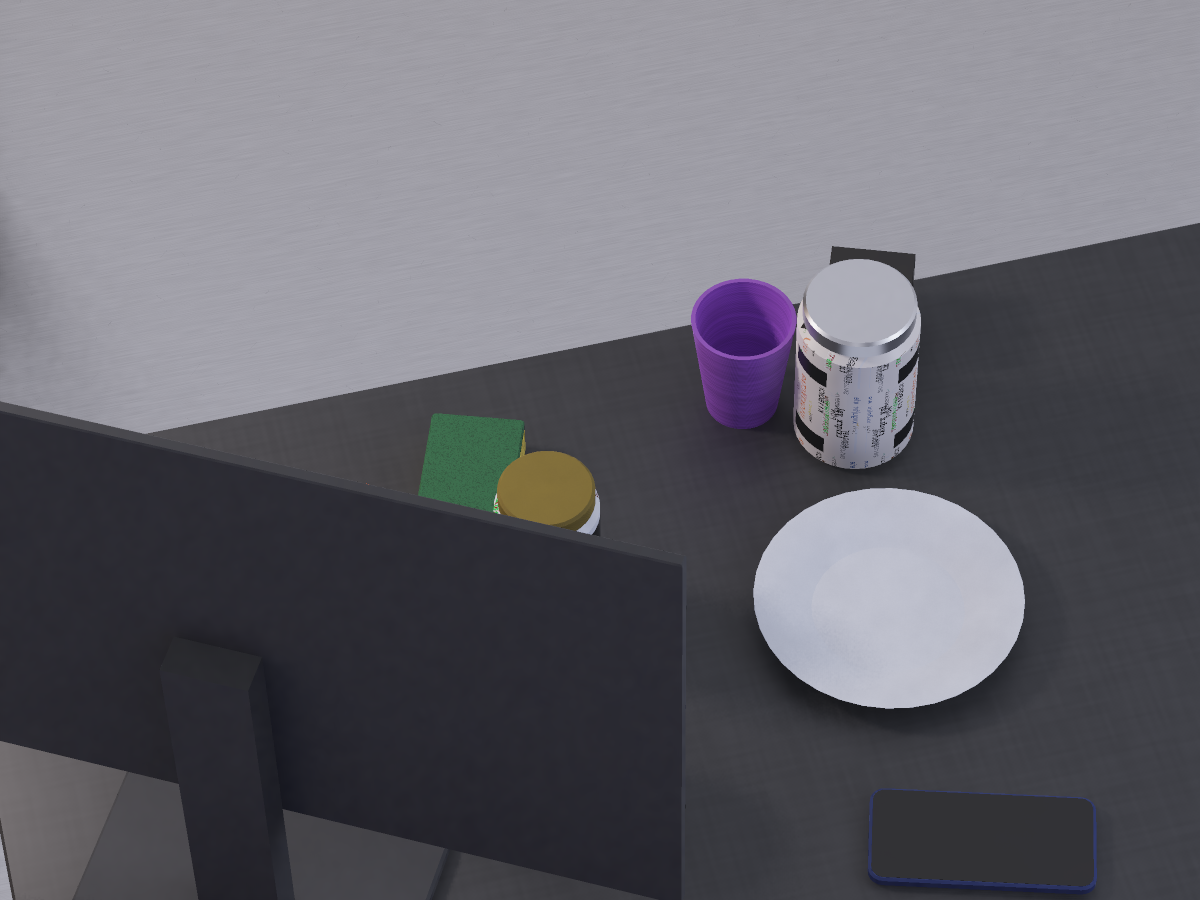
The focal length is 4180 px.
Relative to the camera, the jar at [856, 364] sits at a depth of 9.2 feet.
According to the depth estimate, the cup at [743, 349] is 9.6 feet from the camera.
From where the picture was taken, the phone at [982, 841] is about 8.8 feet away.
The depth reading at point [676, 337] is 9.7 feet.
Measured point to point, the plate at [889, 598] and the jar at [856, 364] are 0.5 feet apart.
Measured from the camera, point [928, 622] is 9.2 feet away.
